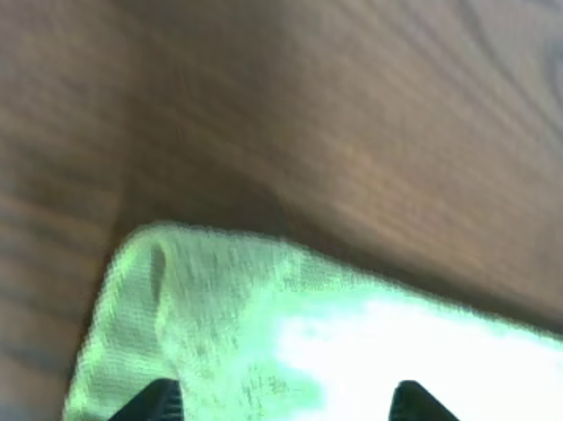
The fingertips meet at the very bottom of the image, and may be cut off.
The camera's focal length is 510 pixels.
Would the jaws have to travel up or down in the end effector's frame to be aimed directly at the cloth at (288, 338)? Down.
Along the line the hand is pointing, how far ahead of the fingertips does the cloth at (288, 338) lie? 7.5 cm.
